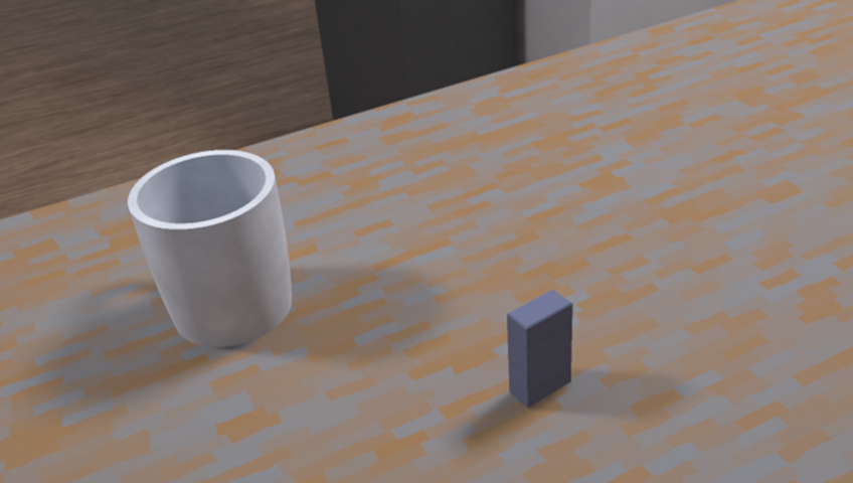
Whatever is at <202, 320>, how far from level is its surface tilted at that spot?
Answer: 85°
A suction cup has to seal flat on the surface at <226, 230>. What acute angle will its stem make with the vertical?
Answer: 90°
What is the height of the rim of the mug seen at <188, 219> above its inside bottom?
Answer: 3.3 in
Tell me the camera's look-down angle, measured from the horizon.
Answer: 36°
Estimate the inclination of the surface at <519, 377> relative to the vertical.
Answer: 0°
